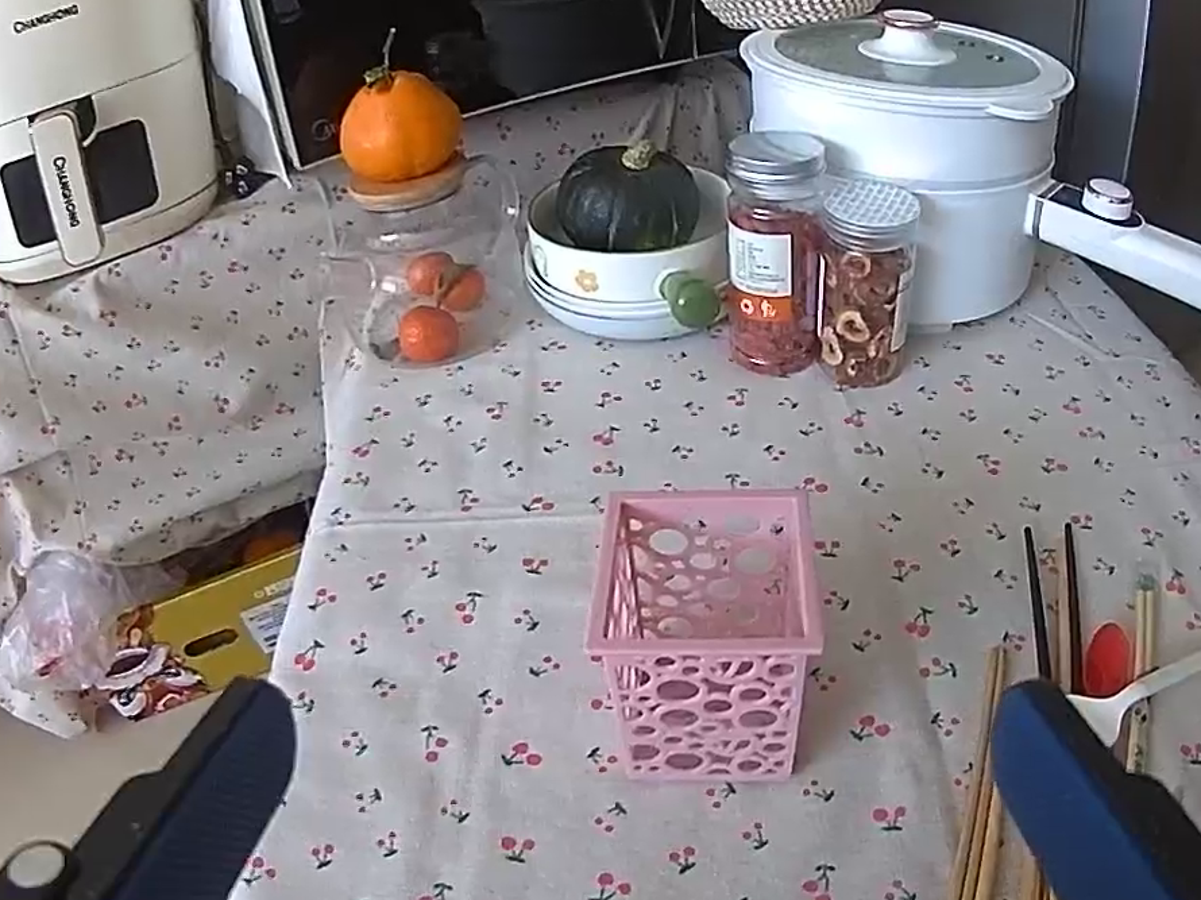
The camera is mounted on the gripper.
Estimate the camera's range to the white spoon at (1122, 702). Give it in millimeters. 308mm
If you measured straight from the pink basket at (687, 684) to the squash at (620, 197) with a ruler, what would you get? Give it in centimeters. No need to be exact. 36cm
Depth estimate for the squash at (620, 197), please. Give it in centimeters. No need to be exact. 54cm
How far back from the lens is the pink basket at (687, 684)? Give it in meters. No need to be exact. 0.28m
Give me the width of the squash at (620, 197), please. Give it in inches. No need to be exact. 4in
